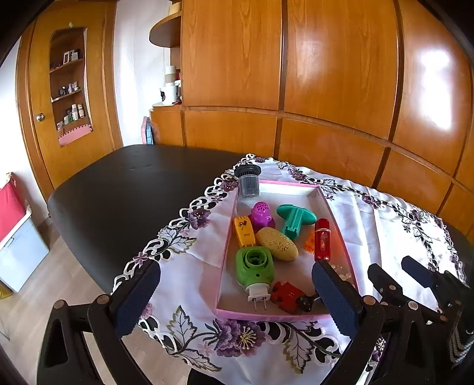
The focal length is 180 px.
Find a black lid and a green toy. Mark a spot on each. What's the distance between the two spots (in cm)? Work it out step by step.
Black lid: at (242, 170), depth ≈ 37.1 cm
Green toy: at (296, 215), depth ≈ 30.2 cm
Difference across the image ≈ 12.8 cm
Depth difference = 37.1 − 30.2 = 6.9 cm
Distance = √(difference across the image² + depth difference²) = √(12.8² + 6.9²) = 14.5 cm
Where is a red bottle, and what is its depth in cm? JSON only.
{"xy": [321, 227], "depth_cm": 26.2}
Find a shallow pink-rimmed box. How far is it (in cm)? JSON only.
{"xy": [233, 304], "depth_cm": 21.2}
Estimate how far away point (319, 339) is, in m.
0.165
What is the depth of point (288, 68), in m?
0.419
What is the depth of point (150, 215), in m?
0.361
